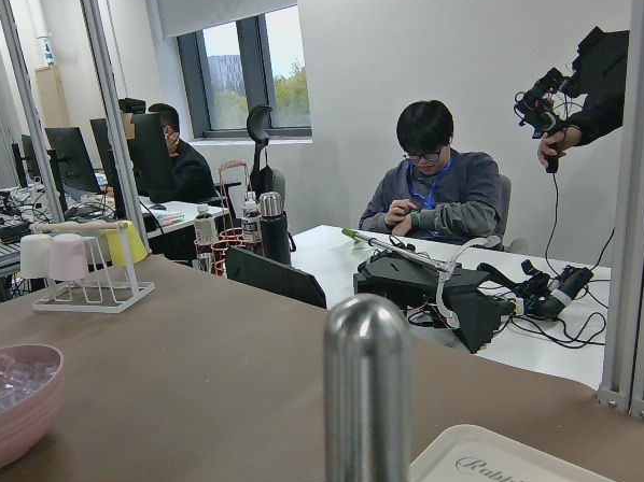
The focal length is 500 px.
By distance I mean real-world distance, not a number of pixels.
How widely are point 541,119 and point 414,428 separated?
917 mm

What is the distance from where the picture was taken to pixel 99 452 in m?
0.61

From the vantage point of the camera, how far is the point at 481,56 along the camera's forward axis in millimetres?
2413

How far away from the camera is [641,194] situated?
0.50 m

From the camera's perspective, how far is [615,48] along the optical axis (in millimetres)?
995

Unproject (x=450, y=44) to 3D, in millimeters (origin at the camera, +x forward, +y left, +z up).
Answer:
(2499, -646, 987)

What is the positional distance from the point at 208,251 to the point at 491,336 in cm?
76.3

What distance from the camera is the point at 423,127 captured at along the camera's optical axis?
5.886 ft

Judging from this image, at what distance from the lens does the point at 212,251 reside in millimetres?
1337

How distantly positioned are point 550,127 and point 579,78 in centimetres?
18.0

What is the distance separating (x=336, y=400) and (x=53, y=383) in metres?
0.61

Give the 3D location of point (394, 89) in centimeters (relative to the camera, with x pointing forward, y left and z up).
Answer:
(280.3, -40.9, 85.2)

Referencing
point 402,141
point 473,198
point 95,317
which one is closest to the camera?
point 95,317

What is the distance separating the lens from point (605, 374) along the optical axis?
58.1 cm

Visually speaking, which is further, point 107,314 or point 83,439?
point 107,314

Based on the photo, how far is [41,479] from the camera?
57.7 cm

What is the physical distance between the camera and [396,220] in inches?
72.59

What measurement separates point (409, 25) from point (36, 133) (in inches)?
74.21

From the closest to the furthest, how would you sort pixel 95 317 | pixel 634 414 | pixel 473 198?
pixel 634 414
pixel 95 317
pixel 473 198

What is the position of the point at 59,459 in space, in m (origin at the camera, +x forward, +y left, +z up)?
(0.607, 0.320, -0.268)

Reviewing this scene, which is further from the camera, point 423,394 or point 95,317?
point 95,317

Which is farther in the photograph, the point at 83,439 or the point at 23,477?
the point at 83,439

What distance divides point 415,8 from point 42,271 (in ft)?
7.41
